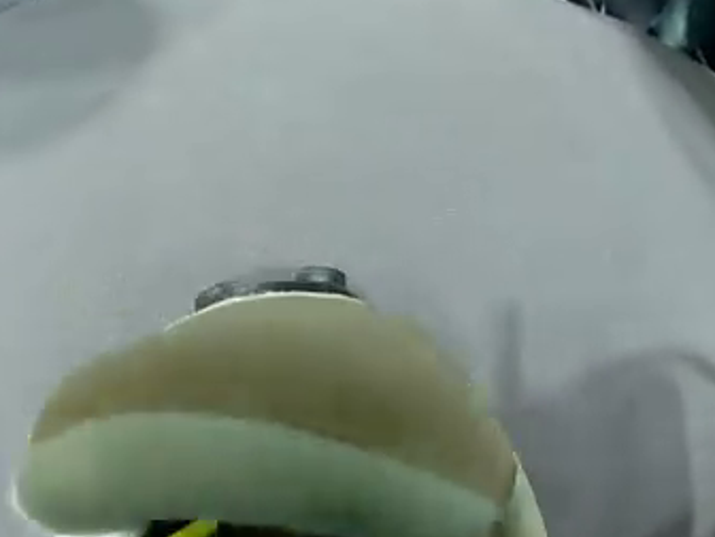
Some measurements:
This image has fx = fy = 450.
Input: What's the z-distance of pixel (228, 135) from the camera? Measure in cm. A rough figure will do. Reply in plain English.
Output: From where the picture was taken, pixel (228, 135) is about 17 centimetres away.
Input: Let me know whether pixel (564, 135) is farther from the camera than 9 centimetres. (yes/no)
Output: yes
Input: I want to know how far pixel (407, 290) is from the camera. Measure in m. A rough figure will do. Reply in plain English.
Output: Measured from the camera, pixel (407, 290) is 0.16 metres away.
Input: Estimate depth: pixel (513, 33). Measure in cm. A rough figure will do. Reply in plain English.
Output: The z-distance from the camera to pixel (513, 33) is 22 centimetres.
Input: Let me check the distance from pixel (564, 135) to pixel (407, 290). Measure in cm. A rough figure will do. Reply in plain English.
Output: Straight-line distance, pixel (564, 135) to pixel (407, 290): 12 centimetres.
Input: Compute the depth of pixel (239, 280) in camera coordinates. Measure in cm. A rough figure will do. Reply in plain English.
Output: Pixel (239, 280) lies at roughly 15 centimetres from the camera.
